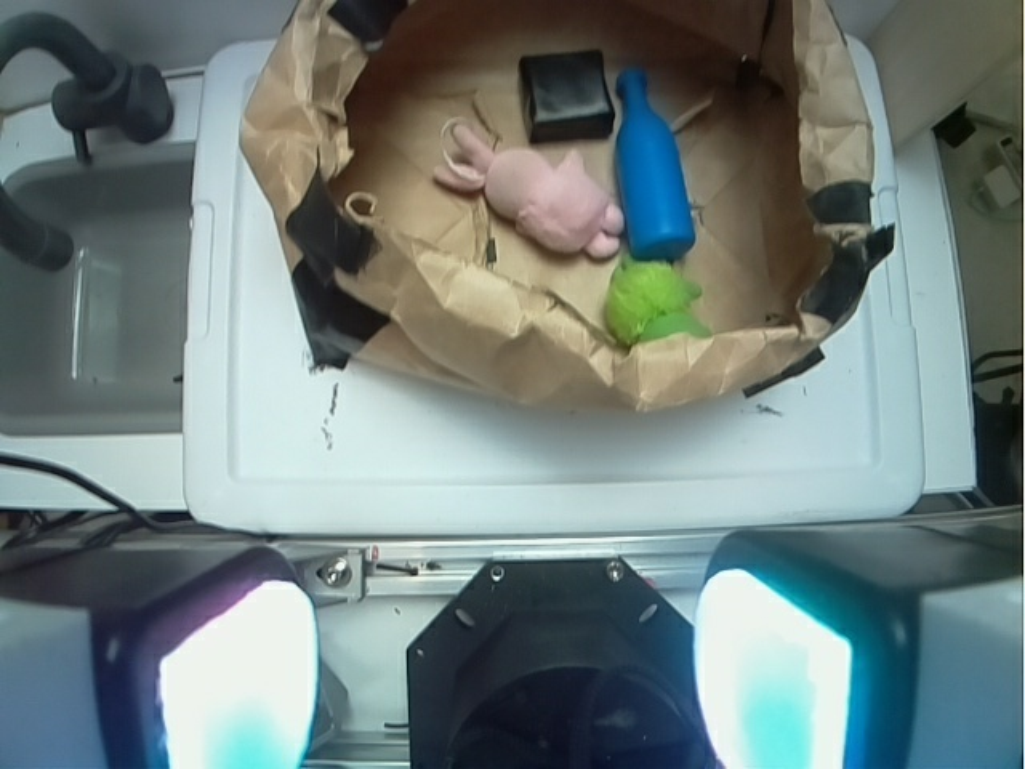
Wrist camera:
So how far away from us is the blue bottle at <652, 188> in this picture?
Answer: Approximately 0.267 metres.
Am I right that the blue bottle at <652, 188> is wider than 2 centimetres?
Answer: Yep.
